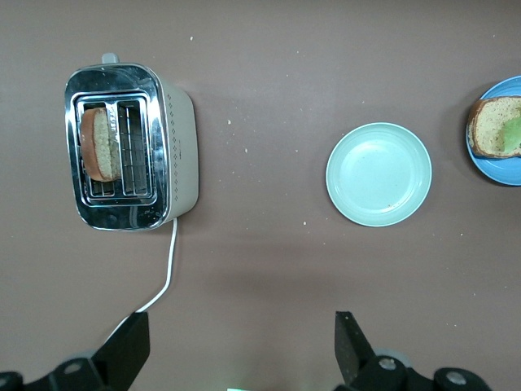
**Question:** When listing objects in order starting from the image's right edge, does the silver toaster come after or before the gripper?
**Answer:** after

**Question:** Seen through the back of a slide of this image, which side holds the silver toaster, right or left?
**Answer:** right

